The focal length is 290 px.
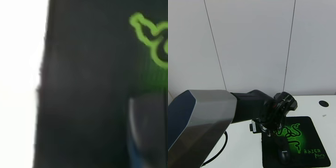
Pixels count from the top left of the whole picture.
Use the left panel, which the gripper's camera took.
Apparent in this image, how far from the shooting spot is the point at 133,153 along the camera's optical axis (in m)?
0.190

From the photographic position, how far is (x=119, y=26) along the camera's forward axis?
0.196 meters

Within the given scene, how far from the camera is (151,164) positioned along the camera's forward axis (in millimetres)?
184

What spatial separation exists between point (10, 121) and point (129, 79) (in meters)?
0.090

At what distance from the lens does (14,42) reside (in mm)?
190

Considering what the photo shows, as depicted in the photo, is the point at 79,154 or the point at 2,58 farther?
the point at 79,154

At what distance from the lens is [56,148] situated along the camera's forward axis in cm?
20.9

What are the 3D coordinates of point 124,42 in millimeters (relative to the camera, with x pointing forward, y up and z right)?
(199, 28, 27)

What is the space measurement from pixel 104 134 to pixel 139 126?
0.107 ft

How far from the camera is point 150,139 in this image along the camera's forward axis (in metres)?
0.185

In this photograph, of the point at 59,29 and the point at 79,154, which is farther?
the point at 79,154

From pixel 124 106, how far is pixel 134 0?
7.3 centimetres

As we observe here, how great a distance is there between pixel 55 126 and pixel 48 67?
0.043 meters

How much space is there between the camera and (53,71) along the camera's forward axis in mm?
197

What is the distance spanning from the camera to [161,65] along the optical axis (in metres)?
0.205

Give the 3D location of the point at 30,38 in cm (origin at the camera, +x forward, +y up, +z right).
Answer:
(19.1, 3.1, -3.6)
